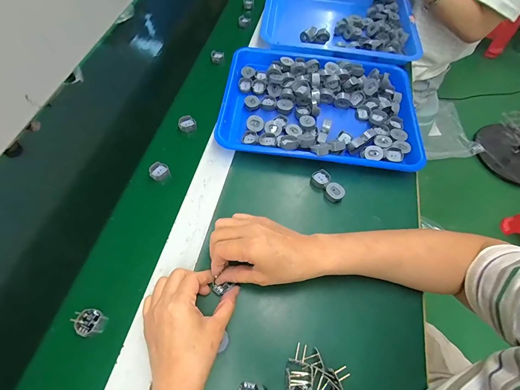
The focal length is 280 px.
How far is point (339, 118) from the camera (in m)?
0.473
